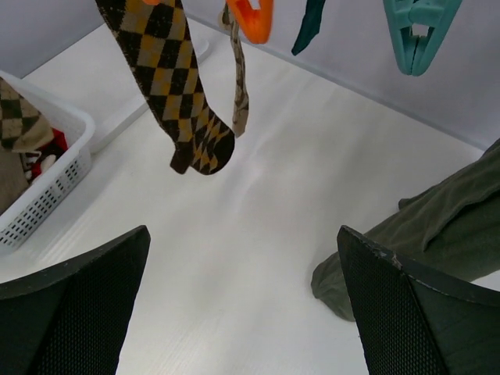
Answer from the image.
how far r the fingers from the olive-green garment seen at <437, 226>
Around 14.7 cm.
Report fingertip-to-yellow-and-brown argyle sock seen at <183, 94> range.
Around 19.7 cm.
